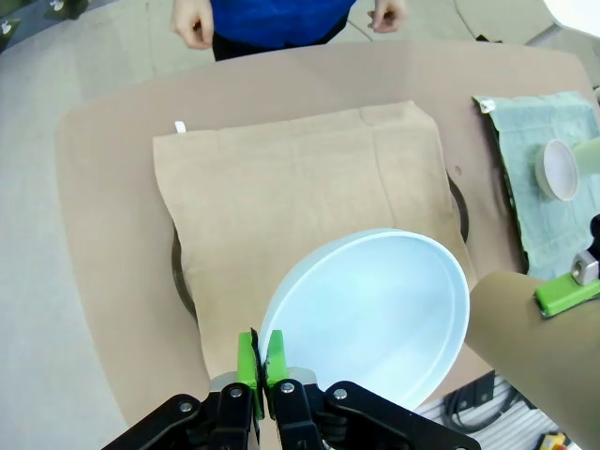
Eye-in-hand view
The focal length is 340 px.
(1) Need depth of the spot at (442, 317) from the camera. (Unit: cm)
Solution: 15.9 cm
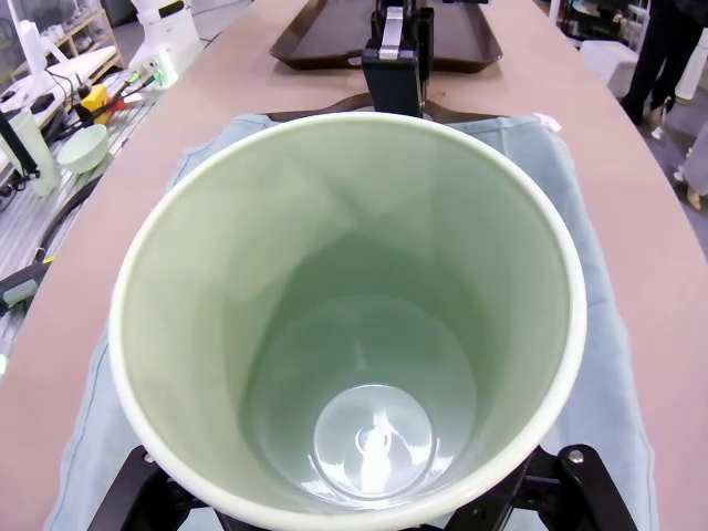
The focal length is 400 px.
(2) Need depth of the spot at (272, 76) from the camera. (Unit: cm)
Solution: 45.2 cm
